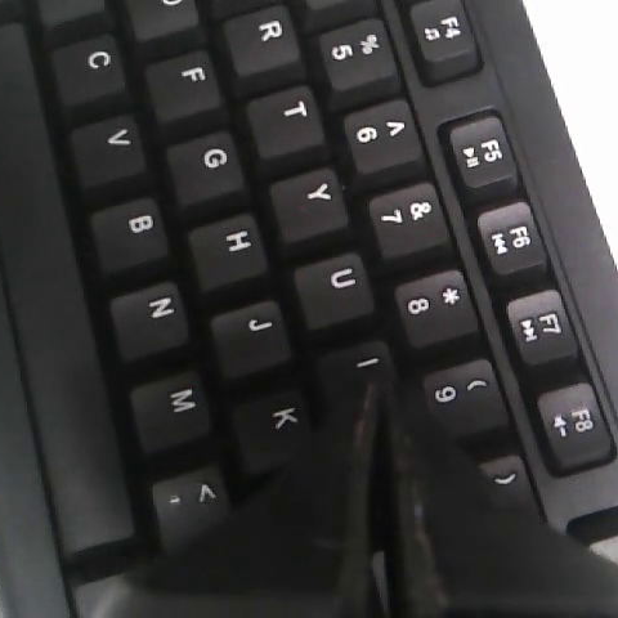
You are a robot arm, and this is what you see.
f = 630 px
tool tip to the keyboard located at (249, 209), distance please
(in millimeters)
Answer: 59 millimeters
